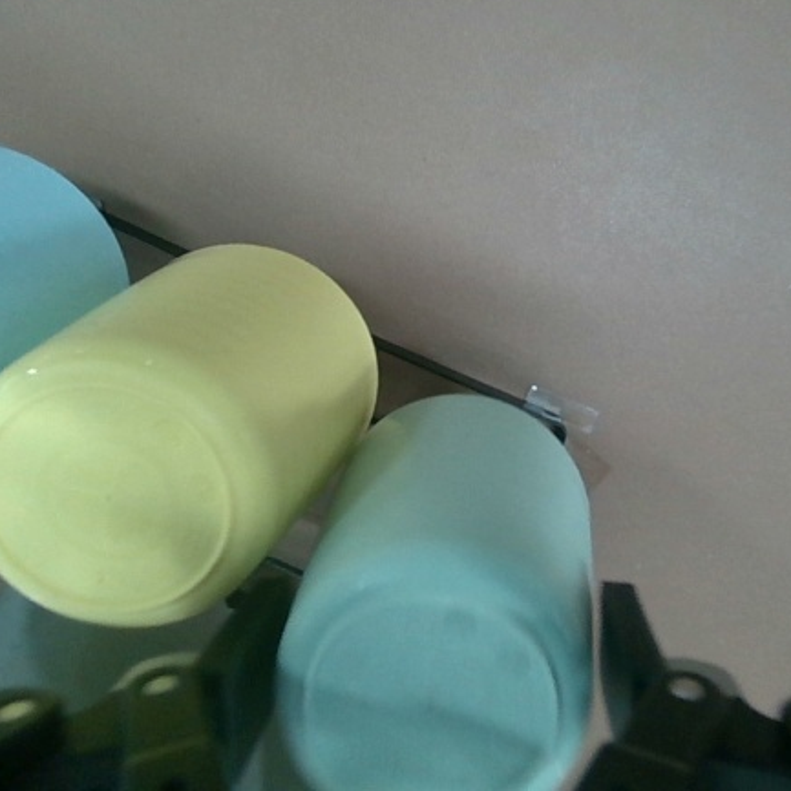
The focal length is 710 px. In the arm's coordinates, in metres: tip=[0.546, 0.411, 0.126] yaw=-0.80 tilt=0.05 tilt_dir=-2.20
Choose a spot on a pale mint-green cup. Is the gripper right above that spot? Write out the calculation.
Pale mint-green cup: pixel (441, 616)
Spot straight below the gripper: (451, 612)
Gap right in the image ≈ 0.000 m
Gap up in the image ≈ 0.025 m
Image right, in the arm's axes = (cos(yaw), sin(yaw)) = (cos(-0.80), sin(-0.80)) = (0.697, -0.717)
Image up, in the arm's axes = (-sin(yaw), cos(yaw)) = (0.717, 0.697)
Move = gap right × image right + gap up × image up = 0.000 × (0.697, -0.717) + 0.025 × (0.717, 0.697) = (0.018, 0.017) m
Goal = tip + move = (0.546, 0.411) + (0.018, 0.017) = (0.564, 0.428) m
Length of the move = √(0.018² + 0.017²) = 0.025 m
Lined up (within 0.02 m)? 0.025 ≥ 0.02, so no
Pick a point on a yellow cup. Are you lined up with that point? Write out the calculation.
Yellow cup: pixel (167, 435)
Spot straight below the gripper: (451, 612)
Gap right in the image ≈ -0.049 m
Gap up in the image ≈ 0.052 m
Image right, in the arm's axes = (cos(yaw), sin(yaw)) = (cos(-0.80), sin(-0.80)) = (0.697, -0.717)
Image up, in the arm's axes = (-sin(yaw), cos(yaw)) = (0.717, 0.697)
Move = gap right × image right + gap up × image up = -0.049 × (0.697, -0.717) + 0.052 × (0.717, 0.697) = (0.003, 0.071) m
Goal = tip + move = (0.546, 0.411) + (0.003, 0.071) = (0.549, 0.482) m
Length of the move = √(0.003² + 0.071²) = 0.071 m
Lined up (within 0.02 m)? 0.071 ≥ 0.02, so no
